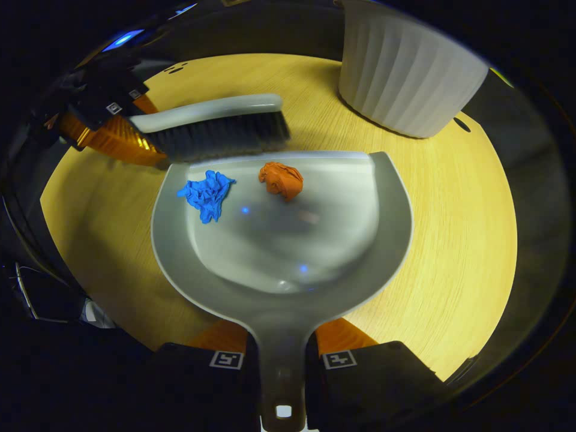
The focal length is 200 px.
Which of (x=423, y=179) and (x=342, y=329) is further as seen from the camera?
(x=423, y=179)

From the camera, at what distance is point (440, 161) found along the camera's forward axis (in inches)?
7.05

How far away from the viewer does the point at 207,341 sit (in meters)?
0.08

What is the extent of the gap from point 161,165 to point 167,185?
0.220ft

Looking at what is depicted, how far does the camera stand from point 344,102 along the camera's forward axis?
21.9 centimetres

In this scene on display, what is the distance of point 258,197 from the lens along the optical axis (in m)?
0.16

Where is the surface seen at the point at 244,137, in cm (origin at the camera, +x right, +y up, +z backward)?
(-3.4, 7.1, -13.8)

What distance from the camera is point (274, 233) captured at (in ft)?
0.49

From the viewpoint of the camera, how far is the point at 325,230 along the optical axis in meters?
0.15

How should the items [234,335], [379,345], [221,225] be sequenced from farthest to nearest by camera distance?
[221,225], [234,335], [379,345]

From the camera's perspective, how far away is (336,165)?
161 mm

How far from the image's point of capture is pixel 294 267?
0.14 metres

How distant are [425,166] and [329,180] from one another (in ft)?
0.42

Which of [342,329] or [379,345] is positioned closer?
[379,345]

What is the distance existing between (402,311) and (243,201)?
0.17 m

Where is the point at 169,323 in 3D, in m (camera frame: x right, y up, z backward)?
(-0.105, -0.109, -0.121)

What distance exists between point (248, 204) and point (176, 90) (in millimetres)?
363

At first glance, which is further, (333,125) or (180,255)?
(333,125)

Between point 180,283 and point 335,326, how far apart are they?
0.11m

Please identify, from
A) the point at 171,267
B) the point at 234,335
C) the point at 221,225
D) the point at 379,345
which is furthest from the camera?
the point at 221,225

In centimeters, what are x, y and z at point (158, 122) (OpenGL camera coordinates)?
(-9.4, 7.9, -10.0)

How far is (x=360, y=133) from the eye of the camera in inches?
7.60

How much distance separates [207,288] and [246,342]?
5.7 centimetres
